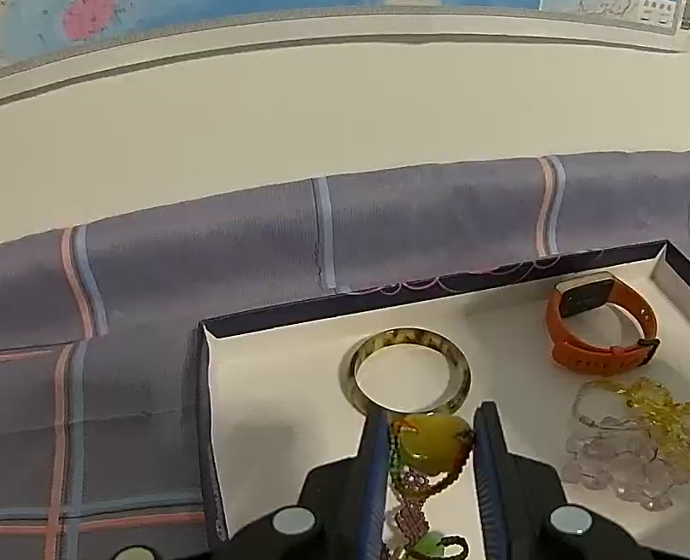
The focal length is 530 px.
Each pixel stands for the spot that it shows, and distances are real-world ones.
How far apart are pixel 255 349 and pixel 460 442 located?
17.6 cm

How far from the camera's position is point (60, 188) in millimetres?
306

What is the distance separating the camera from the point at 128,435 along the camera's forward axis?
24.1 centimetres

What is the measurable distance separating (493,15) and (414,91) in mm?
73

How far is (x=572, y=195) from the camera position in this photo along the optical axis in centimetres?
36.8

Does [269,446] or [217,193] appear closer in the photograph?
[269,446]

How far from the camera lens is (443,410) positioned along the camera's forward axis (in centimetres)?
24.0

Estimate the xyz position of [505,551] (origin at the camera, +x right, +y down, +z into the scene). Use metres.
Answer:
(0.024, 0.043, 0.072)

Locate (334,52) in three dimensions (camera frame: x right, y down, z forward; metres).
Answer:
(-0.010, -0.139, 0.299)

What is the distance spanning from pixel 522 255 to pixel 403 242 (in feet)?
0.324

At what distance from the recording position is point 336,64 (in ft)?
0.995

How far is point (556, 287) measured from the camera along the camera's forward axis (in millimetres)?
281

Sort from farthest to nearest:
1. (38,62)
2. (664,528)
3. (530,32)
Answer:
1. (530,32)
2. (38,62)
3. (664,528)

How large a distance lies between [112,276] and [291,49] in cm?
18.2

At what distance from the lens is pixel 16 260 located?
305 mm

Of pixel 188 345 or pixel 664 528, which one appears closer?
pixel 664 528

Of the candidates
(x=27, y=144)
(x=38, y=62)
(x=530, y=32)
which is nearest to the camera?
(x=38, y=62)

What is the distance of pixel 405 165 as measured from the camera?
35.5 centimetres

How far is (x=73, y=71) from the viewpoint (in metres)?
0.265

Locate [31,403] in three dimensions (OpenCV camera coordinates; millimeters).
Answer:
(-180, 67, 252)

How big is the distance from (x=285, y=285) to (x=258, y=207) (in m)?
0.056

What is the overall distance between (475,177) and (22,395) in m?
0.326

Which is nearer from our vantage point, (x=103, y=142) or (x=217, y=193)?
(x=103, y=142)
